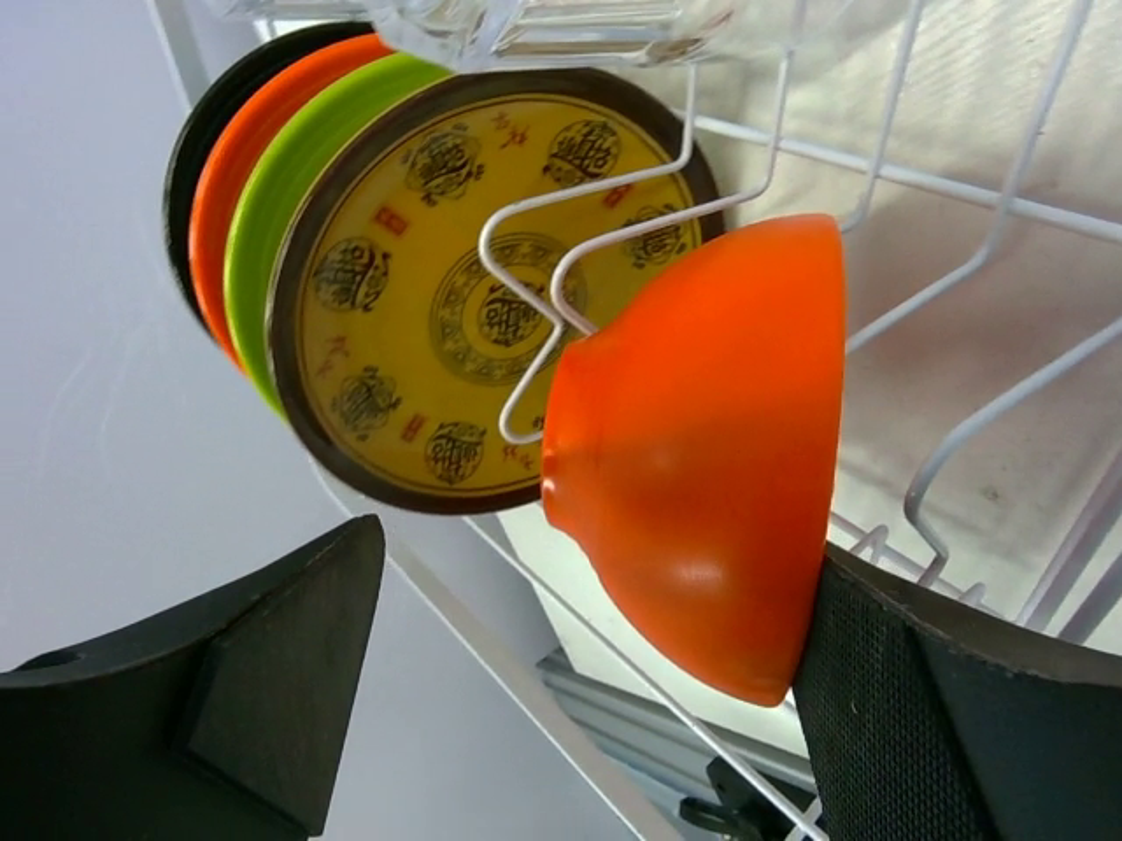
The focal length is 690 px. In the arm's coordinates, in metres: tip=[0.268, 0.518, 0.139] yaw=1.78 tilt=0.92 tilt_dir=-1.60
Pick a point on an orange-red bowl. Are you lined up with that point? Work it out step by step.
Orange-red bowl: pixel (703, 456)
Spot straight below the gripper: (877, 337)
Error right in the image ≈ 0.031 m (measured parallel to the ground, though from here the point appears left of the landing spot)
Error up in the image ≈ 0.035 m (measured parallel to the ground, though from here the point appears below the landing spot)
Image right, in the arm's axes = (cos(yaw), sin(yaw)) = (cos(1.78), sin(1.78)) = (-0.208, 0.978)
Image up, in the arm's axes = (-sin(yaw), cos(yaw)) = (-0.978, -0.208)
Move = error right * image right + error up * image up = 0.031 * (-0.208, 0.978) + 0.035 * (-0.978, -0.208) = (-0.041, 0.023) m
Goal = tip + move = (0.268, 0.518) + (-0.041, 0.023) = (0.227, 0.541) m
Distance to move = sqrt((-0.041)^2 + 0.023^2) = 0.047 m
Lined up (within 0.02 m)? 0.047 >= 0.02, so no
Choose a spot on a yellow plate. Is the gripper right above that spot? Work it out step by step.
Yellow plate: pixel (421, 298)
Spot straight below the gripper: (877, 337)
Error right in the image ≈ -0.090 m
Error up in the image ≈ 0.008 m
Image right, in the arm's axes = (cos(yaw), sin(yaw)) = (cos(1.78), sin(1.78)) = (-0.208, 0.978)
Image up, in the arm's axes = (-sin(yaw), cos(yaw)) = (-0.978, -0.208)
Move = error right * image right + error up * image up = -0.090 * (-0.208, 0.978) + 0.008 * (-0.978, -0.208) = (0.011, -0.090) m
Goal = tip + move = (0.268, 0.518) + (0.011, -0.090) = (0.279, 0.428) m
Distance to move = sqrt(0.011^2 + (-0.090)^2) = 0.091 m
Lined up (within 0.02 m)? 0.091 >= 0.02, so no
